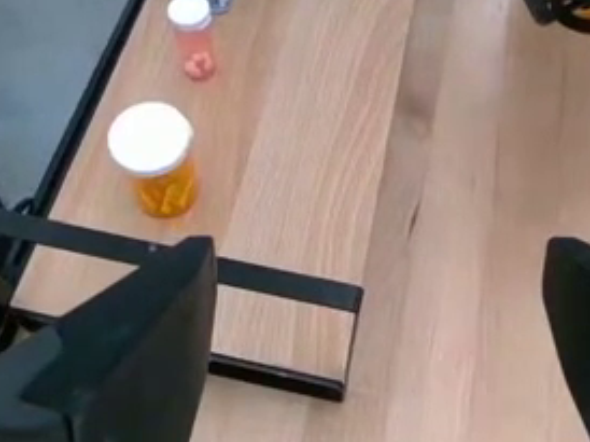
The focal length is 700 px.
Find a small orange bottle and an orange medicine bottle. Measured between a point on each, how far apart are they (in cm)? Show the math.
Small orange bottle: at (188, 11), depth ≈ 43.4 cm
Orange medicine bottle: at (149, 130), depth ≈ 38.3 cm
Offset in the image plane ≈ 7.7 cm
Depth offset = 43.4 - 38.3 = 5.1 cm
Distance = √(offset in the image plane² + depth offset²) = √(7.7² + 5.1²) = 9.2 cm
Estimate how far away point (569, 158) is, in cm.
51.1
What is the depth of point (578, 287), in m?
0.10
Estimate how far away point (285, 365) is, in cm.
38.4
